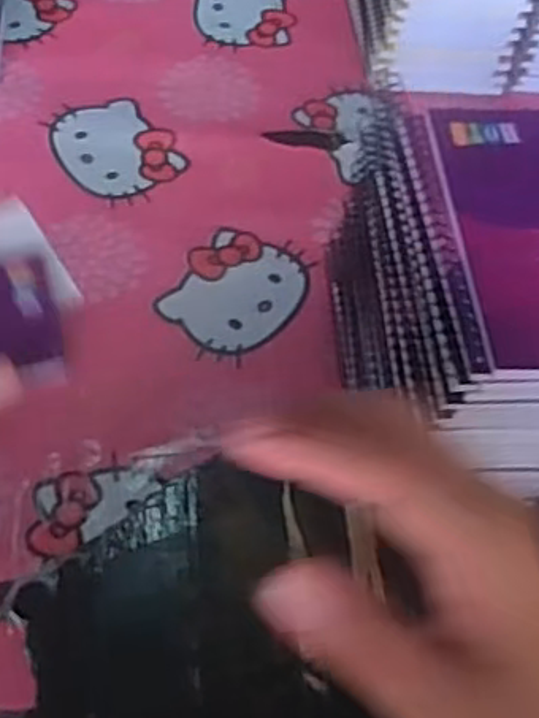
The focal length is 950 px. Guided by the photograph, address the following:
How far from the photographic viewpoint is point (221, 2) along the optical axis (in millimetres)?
679

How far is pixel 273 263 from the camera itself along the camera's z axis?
56.7 centimetres

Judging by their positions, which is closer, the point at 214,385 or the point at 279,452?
the point at 279,452

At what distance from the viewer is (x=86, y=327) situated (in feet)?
1.733

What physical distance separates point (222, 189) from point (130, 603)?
25.6 cm

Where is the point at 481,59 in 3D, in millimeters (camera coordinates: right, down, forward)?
(142, -200, 621)

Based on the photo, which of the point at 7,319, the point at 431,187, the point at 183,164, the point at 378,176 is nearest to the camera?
the point at 431,187

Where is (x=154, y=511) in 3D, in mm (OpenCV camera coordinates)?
(-57, 74, 485)

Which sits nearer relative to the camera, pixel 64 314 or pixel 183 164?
pixel 64 314

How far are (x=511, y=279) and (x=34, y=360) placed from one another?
261mm

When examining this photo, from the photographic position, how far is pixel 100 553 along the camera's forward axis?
47.3 cm

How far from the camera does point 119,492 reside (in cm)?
48.9

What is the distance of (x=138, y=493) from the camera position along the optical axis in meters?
0.489

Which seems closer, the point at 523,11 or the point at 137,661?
the point at 137,661

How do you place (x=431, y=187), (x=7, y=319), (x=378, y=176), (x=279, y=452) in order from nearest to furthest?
1. (x=279, y=452)
2. (x=431, y=187)
3. (x=378, y=176)
4. (x=7, y=319)

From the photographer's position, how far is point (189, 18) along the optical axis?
0.667 m

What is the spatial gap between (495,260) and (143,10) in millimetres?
401

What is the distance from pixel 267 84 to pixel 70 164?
0.500 ft

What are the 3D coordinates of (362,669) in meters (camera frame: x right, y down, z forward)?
(0.025, 0.084, 0.277)

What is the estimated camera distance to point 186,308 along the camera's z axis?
543mm

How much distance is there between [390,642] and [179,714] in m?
0.199

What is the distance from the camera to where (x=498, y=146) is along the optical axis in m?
0.413

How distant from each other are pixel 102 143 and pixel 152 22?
0.125 metres
